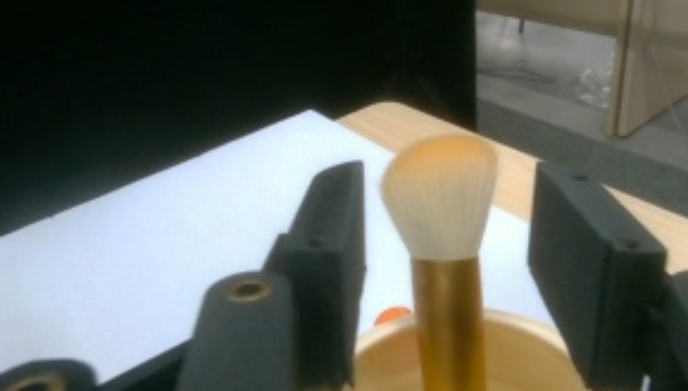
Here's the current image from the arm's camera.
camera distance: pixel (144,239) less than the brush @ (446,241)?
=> no
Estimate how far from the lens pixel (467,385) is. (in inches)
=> roughly 5.3 in
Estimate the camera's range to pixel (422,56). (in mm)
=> roughly 1111 mm
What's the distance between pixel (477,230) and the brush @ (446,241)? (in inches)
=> roughly 0.4 in
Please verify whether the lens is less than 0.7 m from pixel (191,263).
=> yes
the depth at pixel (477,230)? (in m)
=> roughly 0.134 m
